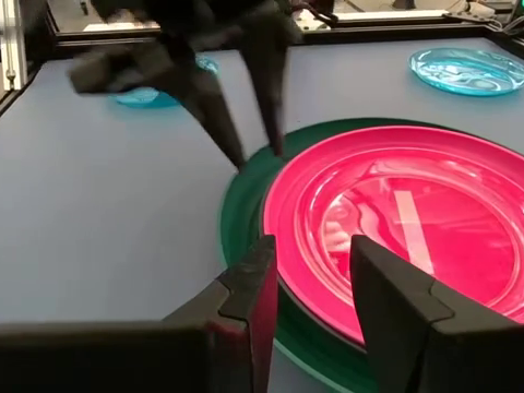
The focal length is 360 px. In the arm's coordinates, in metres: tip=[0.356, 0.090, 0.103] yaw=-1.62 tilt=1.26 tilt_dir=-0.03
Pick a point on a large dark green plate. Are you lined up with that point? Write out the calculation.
Large dark green plate: pixel (328, 358)
Where the gripper would land, going straight down: (315, 371)
Offset right in the picture: about 0.007 m
Offset up in the picture: about 0.007 m
Picture right, in the arm's axes = (cos(yaw), sin(yaw)) = (cos(-1.62), sin(-1.62)) = (-0.049, -0.999)
Picture up, in the arm's axes = (-sin(yaw), cos(yaw)) = (0.999, -0.049)
Move = offset right * picture right + offset up * picture up = 0.007 * (-0.049, -0.999) + 0.007 * (0.999, -0.049) = (0.007, -0.007) m
Target = tip + move = (0.356, 0.090) + (0.007, -0.007) = (0.363, 0.083) m
Length of the move = sqrt(0.007^2 + (-0.007)^2) = 0.010 m
Lined up (within 0.02 m)? 0.010 < 0.02, so yes
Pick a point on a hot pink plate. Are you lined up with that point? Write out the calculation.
Hot pink plate: pixel (427, 189)
Where the gripper would land, going straight down: (315, 371)
Offset right in the picture: about 0.090 m
Offset up in the picture: about 0.134 m
Picture right, in the arm's axes = (cos(yaw), sin(yaw)) = (cos(-1.62), sin(-1.62)) = (-0.049, -0.999)
Picture up, in the arm's axes = (-sin(yaw), cos(yaw)) = (0.999, -0.049)
Move = offset right * picture right + offset up * picture up = 0.090 * (-0.049, -0.999) + 0.134 * (0.999, -0.049) = (0.129, -0.096) m
Target = tip + move = (0.356, 0.090) + (0.129, -0.096) = (0.485, -0.006) m
Length of the move = sqrt(0.129^2 + (-0.096)^2) = 0.161 m
Lined up (within 0.02 m)? 0.161 >= 0.02, so no
